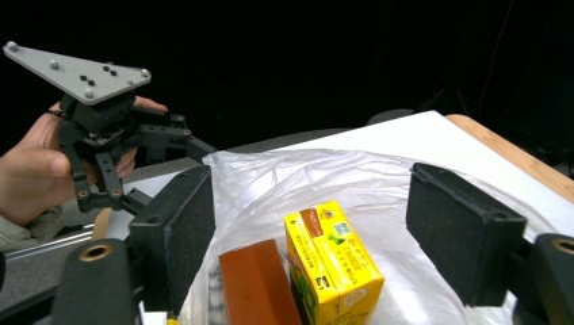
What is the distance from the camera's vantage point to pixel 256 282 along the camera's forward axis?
0.729ft

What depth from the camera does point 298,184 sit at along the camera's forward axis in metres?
0.24

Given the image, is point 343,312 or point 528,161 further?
point 528,161

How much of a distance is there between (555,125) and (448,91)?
0.46 m

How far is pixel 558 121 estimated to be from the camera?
1229mm

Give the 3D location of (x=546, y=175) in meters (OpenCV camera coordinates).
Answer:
(0.345, 0.016, 0.387)

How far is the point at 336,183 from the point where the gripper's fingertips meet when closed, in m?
0.12

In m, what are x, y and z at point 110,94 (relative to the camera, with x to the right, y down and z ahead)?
(-0.139, -0.055, 0.232)

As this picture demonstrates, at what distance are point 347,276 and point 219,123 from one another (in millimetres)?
1205

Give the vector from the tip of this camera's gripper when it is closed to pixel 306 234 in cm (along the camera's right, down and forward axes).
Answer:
(0.4, 3.8, 7.7)

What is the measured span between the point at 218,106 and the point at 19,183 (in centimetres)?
101.4

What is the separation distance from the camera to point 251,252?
0.24 m

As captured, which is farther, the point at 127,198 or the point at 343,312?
the point at 127,198

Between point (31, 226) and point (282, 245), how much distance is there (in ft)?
0.88

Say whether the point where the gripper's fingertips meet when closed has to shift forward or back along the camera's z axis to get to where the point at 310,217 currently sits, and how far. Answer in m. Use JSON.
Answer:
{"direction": "forward", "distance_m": 0.087}

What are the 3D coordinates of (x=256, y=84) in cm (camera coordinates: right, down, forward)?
(-12.0, -32.0, 119.5)

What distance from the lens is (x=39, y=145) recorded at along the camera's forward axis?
247mm

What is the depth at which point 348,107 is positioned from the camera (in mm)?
1357

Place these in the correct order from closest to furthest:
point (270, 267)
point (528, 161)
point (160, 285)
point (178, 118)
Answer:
point (160, 285)
point (270, 267)
point (178, 118)
point (528, 161)

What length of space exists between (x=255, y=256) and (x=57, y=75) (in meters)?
0.20

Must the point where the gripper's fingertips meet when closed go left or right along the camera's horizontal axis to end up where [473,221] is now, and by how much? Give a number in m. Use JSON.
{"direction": "right", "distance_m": 0.036}

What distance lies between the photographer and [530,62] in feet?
3.91

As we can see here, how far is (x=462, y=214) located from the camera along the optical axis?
0.07 m

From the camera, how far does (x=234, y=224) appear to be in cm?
26.5

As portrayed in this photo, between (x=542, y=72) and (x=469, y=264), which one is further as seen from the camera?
(x=542, y=72)

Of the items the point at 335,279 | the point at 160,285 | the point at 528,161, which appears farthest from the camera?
the point at 528,161

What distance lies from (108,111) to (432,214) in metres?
0.25
